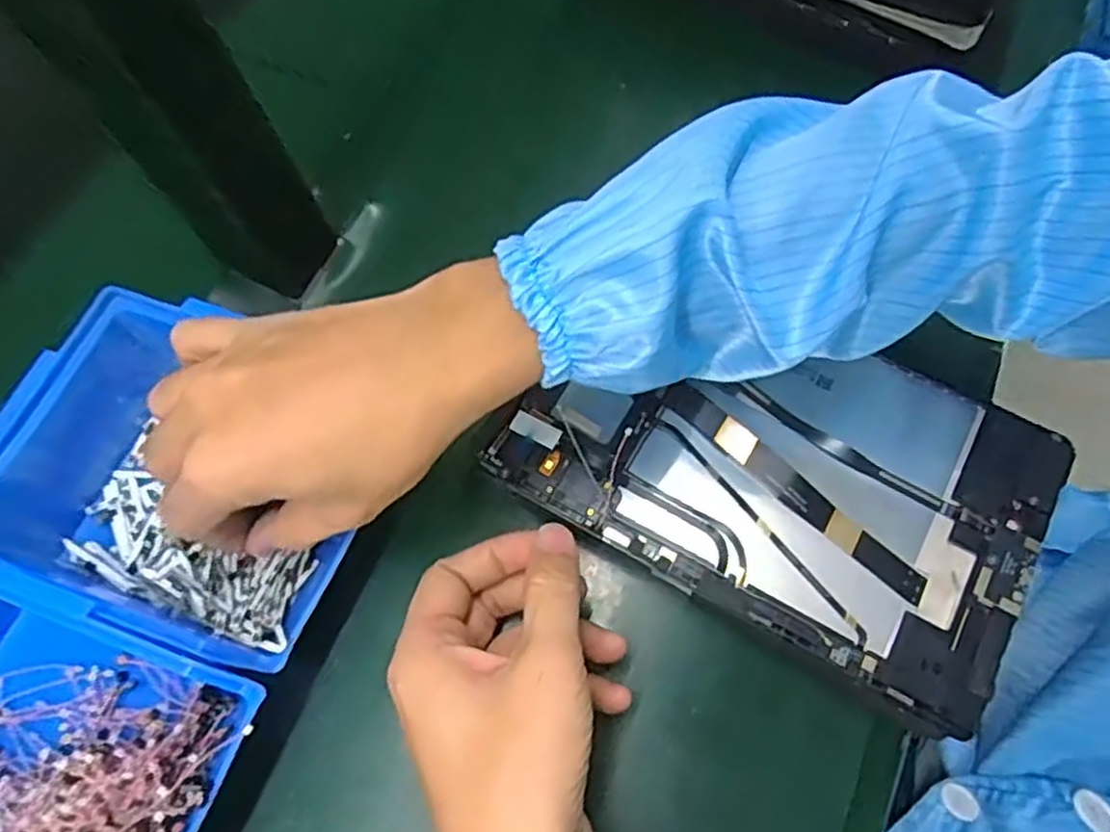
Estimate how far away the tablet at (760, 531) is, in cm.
33.8
